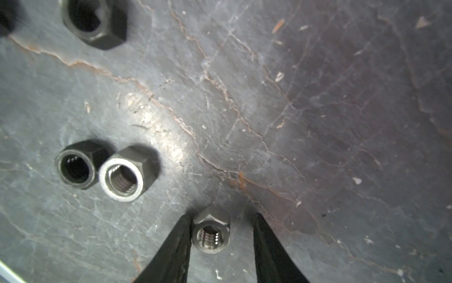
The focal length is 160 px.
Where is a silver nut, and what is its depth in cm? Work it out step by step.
Pixel: (211, 235)
Endpoints: (193, 229), (229, 231)
Size in pixels = √((229 - 193)² + (231 - 229)²) = 36 px
Actual size ≈ 2.1 cm
Distance = focal length × actual size / size in pixels = 160 × 2.1 / 36 = 9.3 cm
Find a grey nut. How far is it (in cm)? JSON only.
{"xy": [94, 20], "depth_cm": 7.5}
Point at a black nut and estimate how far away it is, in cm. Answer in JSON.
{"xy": [79, 161], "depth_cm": 8.6}
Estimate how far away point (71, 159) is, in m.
0.083
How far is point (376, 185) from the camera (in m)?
0.090
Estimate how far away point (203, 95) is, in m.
0.082
